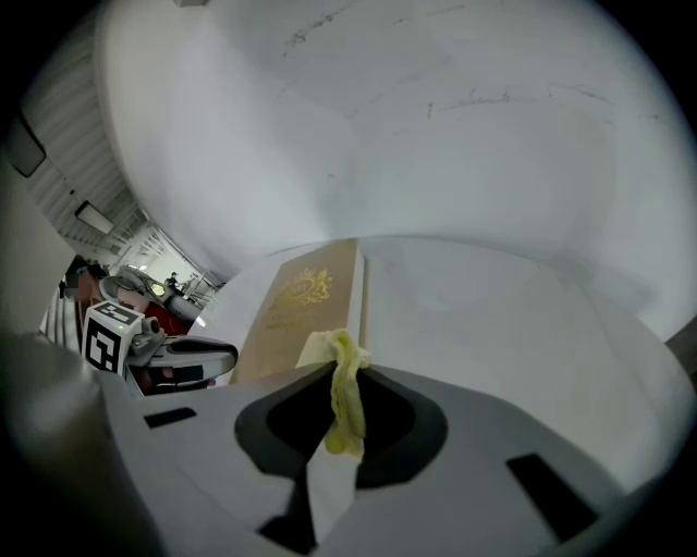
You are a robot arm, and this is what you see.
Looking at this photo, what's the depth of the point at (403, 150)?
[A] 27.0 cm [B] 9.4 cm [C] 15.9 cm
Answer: [C] 15.9 cm
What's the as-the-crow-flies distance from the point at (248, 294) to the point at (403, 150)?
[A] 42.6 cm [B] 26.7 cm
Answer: [A] 42.6 cm
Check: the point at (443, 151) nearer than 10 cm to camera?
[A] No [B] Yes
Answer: [A] No
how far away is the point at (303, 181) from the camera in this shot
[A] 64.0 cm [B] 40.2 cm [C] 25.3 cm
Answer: [C] 25.3 cm
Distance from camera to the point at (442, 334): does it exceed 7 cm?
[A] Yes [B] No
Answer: [A] Yes
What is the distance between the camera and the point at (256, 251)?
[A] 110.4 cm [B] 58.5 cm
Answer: [B] 58.5 cm
